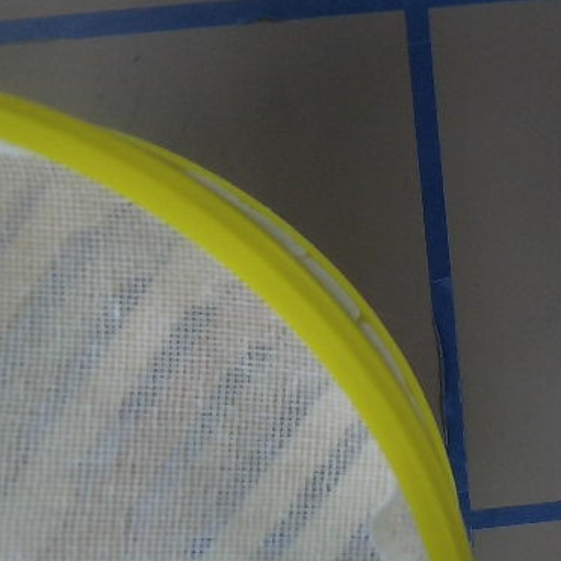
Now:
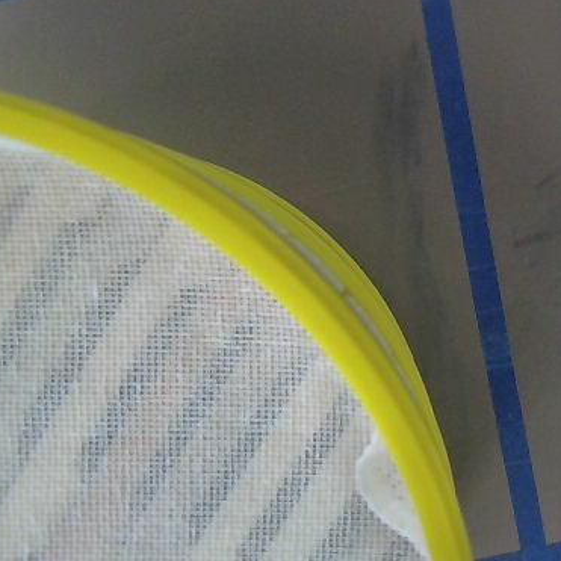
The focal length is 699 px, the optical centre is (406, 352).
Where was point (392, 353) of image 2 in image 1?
moved
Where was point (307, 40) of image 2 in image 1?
out of view
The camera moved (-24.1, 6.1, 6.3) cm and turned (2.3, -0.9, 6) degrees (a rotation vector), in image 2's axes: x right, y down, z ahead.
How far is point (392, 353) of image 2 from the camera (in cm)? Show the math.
Same point in image 1: it moved, so can't triangulate
Depth by eye ~ 13.2 cm
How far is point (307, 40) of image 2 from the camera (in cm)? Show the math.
Same point in image 1: out of view, so can't triangulate
Depth by eye ~ 23.7 cm
